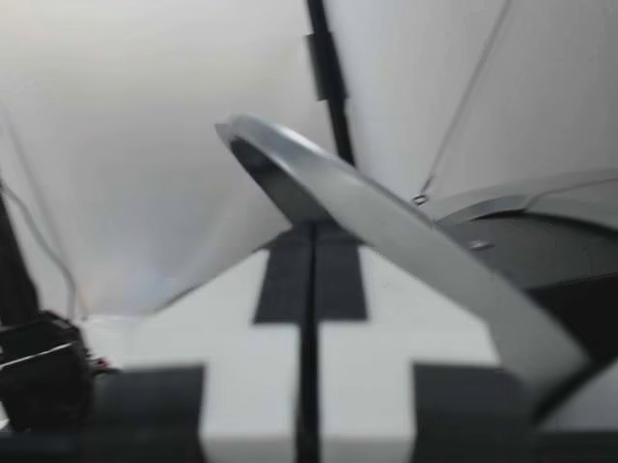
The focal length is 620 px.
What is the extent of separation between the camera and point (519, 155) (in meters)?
0.485

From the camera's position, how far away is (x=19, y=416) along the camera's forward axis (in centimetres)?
58.3

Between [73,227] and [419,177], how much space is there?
0.545 meters

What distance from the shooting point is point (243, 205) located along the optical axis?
2.785ft

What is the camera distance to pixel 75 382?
23.88 inches

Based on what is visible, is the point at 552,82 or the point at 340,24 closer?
the point at 552,82

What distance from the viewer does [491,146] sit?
51.5 cm

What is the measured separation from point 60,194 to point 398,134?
0.525 meters

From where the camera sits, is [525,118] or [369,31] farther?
[369,31]

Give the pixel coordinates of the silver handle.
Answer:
(386, 241)

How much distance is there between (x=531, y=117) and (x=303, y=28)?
0.368 m

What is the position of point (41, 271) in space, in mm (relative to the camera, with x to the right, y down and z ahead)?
(-416, 49, 962)

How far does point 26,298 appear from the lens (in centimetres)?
61.5

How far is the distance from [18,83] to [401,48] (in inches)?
21.81

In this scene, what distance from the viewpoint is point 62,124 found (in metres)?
0.861

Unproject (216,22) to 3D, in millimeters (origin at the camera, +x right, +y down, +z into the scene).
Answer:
(-111, -271, 763)

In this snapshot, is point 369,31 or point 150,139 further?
point 150,139

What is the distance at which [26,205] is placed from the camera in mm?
925
